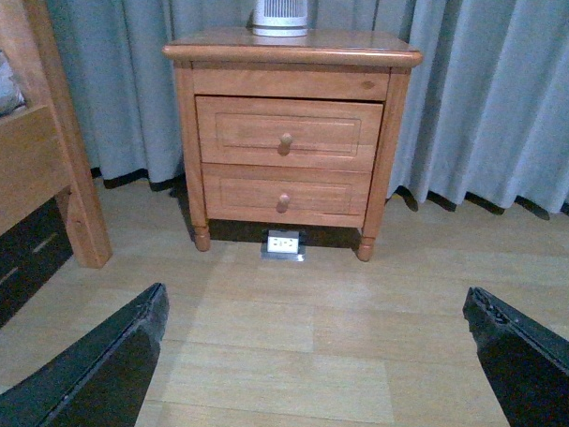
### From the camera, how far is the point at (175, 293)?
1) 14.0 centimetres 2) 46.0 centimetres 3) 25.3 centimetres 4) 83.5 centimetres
4

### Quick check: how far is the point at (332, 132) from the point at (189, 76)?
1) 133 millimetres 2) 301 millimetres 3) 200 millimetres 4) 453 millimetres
2

